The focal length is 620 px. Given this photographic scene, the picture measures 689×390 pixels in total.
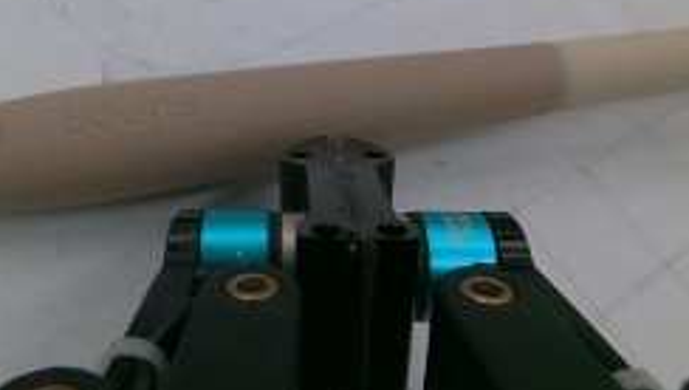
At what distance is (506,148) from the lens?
5.22 inches

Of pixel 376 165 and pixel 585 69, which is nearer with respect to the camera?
pixel 376 165

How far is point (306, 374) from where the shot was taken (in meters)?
0.08

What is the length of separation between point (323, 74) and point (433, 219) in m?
0.03

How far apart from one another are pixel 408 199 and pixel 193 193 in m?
0.04

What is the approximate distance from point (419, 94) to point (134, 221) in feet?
0.17

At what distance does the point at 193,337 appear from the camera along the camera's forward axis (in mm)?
61

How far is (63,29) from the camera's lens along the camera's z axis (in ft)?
0.41

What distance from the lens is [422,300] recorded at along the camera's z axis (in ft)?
0.27

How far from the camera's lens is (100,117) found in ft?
0.29

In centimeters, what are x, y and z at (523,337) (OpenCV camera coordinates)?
(1.8, 1.5, 6.7)

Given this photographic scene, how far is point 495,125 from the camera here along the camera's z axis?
5.29 inches

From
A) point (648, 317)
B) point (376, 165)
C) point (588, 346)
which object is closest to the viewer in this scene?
point (588, 346)

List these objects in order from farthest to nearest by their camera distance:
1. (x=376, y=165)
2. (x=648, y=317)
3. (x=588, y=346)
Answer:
1. (x=648, y=317)
2. (x=376, y=165)
3. (x=588, y=346)

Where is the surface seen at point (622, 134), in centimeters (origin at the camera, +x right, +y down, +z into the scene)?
(6.0, -1.3, 14.0)

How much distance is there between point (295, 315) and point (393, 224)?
0.02 meters

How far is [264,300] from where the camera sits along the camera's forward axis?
0.07 meters

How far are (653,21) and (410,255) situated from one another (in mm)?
117

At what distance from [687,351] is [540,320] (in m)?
0.07

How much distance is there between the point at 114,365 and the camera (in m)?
0.06

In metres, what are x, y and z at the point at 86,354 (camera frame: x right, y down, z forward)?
(-0.043, 0.026, 0.098)

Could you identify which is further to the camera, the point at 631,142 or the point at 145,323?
the point at 631,142

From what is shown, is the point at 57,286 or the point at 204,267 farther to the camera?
the point at 57,286
